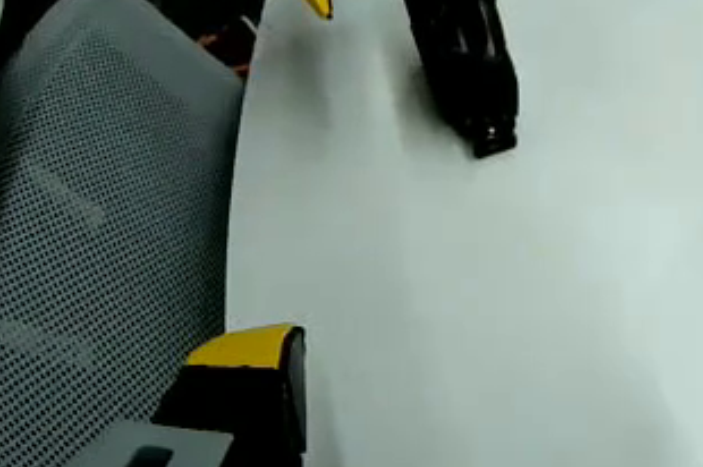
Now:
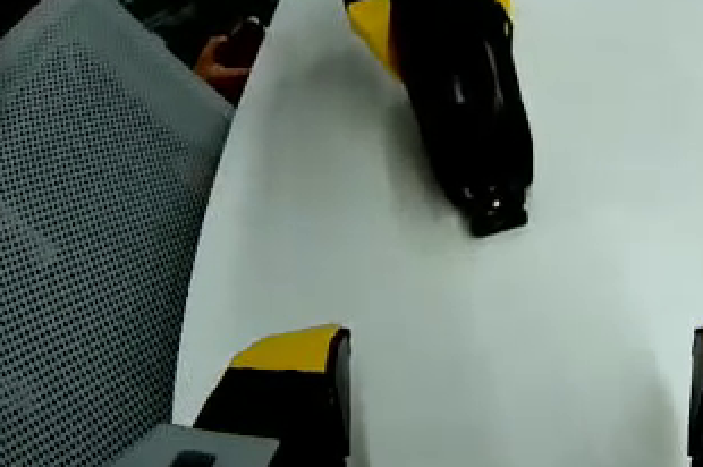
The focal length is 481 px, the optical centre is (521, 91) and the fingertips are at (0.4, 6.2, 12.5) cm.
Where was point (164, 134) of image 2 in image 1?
[187, 106]
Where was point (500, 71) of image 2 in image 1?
[490, 25]
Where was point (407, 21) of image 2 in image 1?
out of view
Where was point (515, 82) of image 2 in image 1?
[501, 37]
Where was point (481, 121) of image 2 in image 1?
[481, 67]
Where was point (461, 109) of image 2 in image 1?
[462, 57]
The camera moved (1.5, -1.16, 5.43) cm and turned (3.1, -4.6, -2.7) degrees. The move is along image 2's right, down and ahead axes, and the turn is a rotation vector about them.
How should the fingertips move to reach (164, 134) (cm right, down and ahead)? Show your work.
Same point in image 1: (187, 106)
Lens distortion: too large to triangulate
Depth by eye ≈ 24.3 cm
Right of the camera ≈ -22.7 cm
Down from the camera ≈ 2.7 cm
From the fingertips = (right, down, depth) - fingertips = (-22.7, 2.7, 24.3) - (0.4, 6.2, 12.5) = (-23.1, -3.5, 11.8) cm
Between the fingers? no
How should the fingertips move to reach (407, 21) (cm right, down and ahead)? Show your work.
Same point in image 1: out of view, so can't triangulate
Depth by eye ≈ 18.7 cm
Right of the camera ≈ -4.6 cm
Down from the camera ≈ -2.8 cm
From the fingertips = (right, down, depth) - fingertips = (-4.6, -2.8, 18.7) - (0.4, 6.2, 12.5) = (-5.0, -9.0, 6.2) cm
Between the fingers? no
